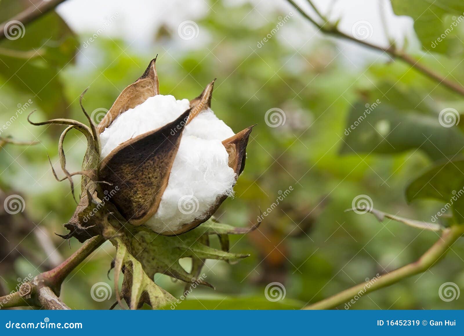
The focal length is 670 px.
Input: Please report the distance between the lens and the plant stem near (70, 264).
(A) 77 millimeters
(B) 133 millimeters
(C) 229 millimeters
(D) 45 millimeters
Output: (C) 229 millimeters
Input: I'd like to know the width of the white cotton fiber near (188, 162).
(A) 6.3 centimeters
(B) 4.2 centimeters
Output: (B) 4.2 centimeters
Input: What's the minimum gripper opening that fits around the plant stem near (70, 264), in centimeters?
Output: 0.4 centimeters.
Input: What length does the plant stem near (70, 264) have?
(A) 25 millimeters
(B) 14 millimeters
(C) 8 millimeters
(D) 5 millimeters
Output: (A) 25 millimeters
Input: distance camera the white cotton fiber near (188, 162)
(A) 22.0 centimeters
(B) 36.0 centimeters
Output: (A) 22.0 centimeters
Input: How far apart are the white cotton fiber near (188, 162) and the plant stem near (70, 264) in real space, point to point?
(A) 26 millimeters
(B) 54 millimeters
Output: (B) 54 millimeters
